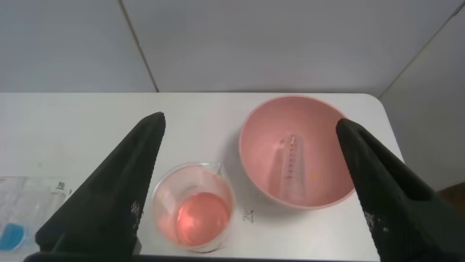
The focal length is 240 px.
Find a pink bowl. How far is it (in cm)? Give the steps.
Position in the image: (301, 115)
Endpoints: (286, 96), (302, 208)
Apparent size = √((302 - 286)² + (208 - 96)²) = 113 px
True size ≈ 14.5 cm
Distance = focal length × true size / apparent size = 240 × 14.5 / 113 = 30.8 cm
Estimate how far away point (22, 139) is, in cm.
36.9
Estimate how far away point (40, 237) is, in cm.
6.3
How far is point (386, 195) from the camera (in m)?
0.080
